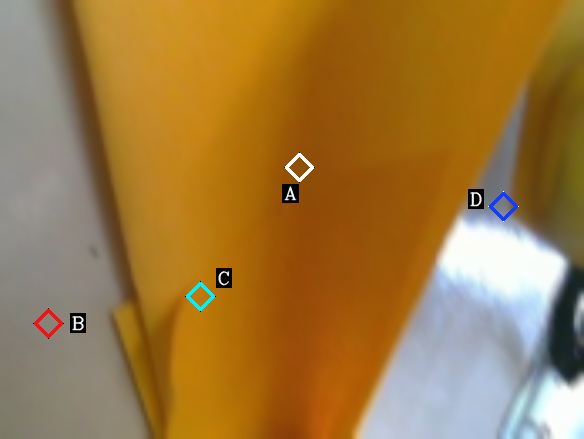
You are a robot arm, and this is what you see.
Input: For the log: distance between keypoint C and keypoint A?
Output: 1.9 cm
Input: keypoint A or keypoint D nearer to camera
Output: keypoint A
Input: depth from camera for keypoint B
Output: 5.3 cm
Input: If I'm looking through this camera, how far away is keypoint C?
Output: 6.5 cm
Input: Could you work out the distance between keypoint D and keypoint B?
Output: 13.3 cm
